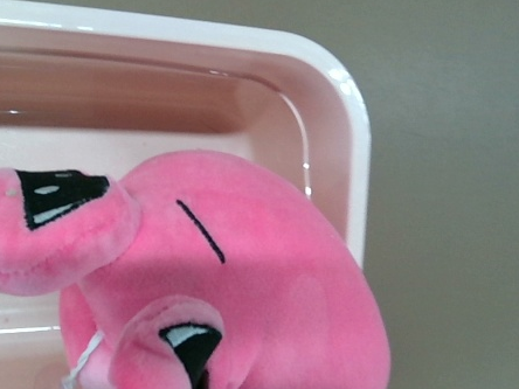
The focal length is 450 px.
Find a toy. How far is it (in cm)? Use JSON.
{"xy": [188, 265], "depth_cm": 16.1}
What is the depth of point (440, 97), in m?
0.439
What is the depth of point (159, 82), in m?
0.302
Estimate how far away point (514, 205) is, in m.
0.484
